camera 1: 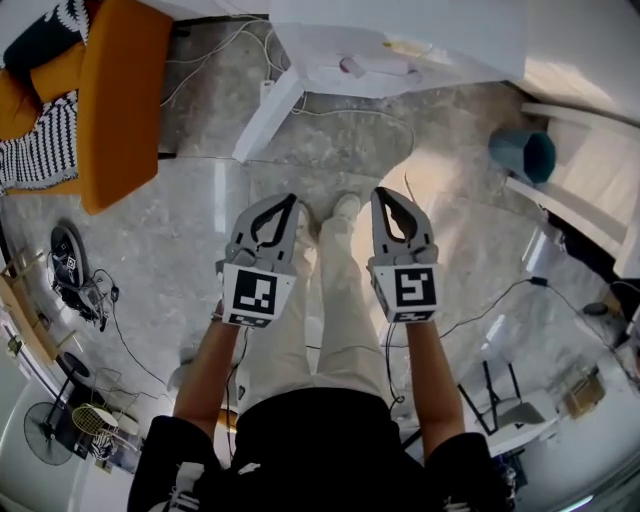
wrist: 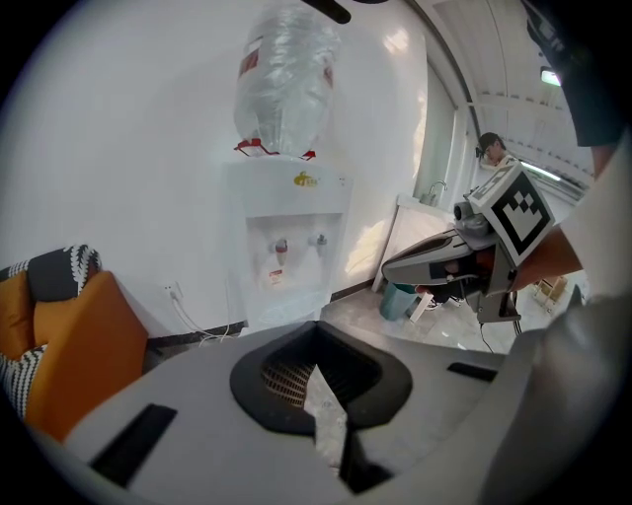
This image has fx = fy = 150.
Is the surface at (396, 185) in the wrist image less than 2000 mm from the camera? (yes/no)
yes
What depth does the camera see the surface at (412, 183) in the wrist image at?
Depth: 971 mm.
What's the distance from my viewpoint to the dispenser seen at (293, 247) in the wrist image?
Estimated at 375 mm.
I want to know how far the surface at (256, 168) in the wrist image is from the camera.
Approximately 218 mm.
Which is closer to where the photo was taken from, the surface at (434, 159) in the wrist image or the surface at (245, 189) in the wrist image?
Going with the surface at (245, 189) in the wrist image.
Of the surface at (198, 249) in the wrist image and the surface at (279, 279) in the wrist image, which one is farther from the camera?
The surface at (198, 249) in the wrist image is the farther one.
